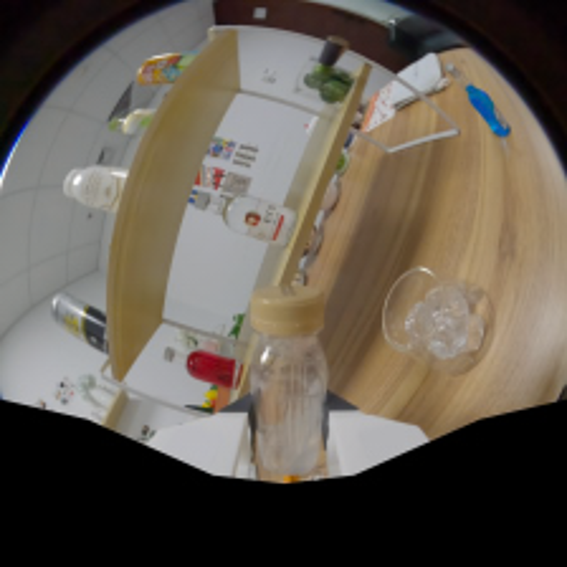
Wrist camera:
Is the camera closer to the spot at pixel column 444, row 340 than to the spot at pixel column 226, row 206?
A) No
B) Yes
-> B)
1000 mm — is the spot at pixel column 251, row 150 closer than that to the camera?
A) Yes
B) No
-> B)
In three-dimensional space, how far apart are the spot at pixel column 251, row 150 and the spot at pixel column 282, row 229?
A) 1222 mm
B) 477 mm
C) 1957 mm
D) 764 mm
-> C)
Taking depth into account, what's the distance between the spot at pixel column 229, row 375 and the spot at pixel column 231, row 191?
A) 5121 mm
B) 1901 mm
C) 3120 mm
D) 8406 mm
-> B)
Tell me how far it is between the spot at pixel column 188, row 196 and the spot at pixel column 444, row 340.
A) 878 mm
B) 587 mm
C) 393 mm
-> C)
